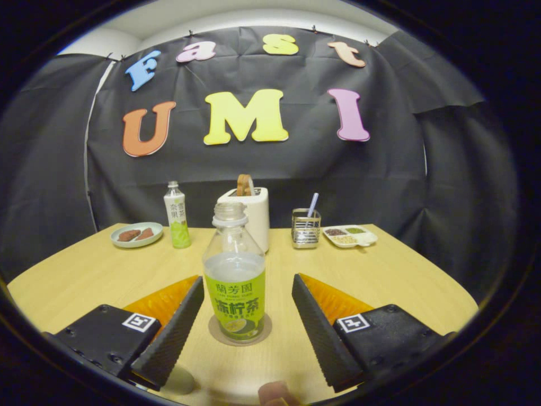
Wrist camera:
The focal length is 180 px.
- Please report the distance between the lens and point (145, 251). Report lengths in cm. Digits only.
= 40.7
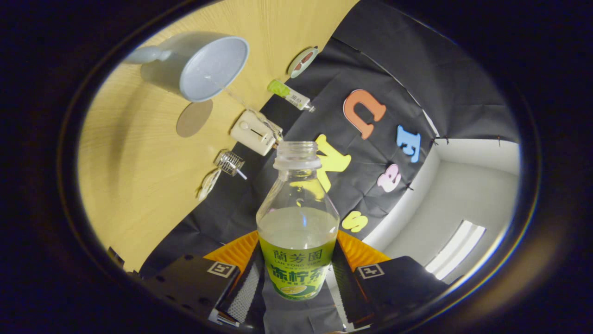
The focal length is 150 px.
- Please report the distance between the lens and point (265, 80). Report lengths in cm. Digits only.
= 45.8
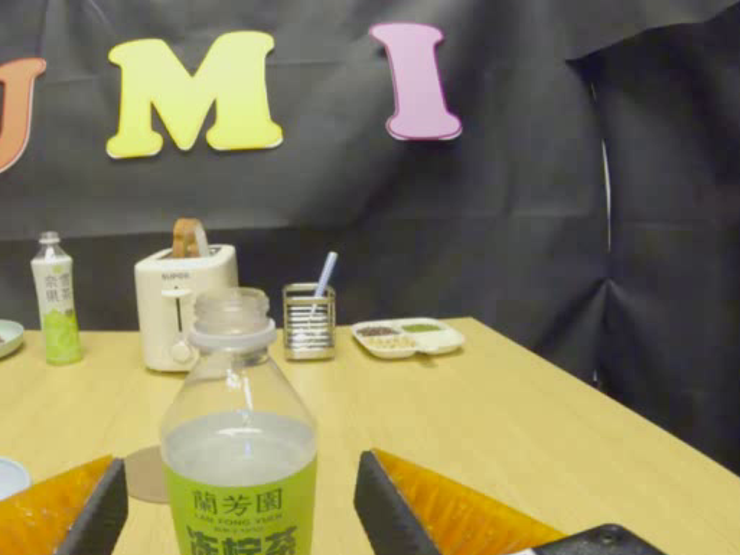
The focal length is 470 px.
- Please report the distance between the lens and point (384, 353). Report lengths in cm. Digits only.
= 61.6
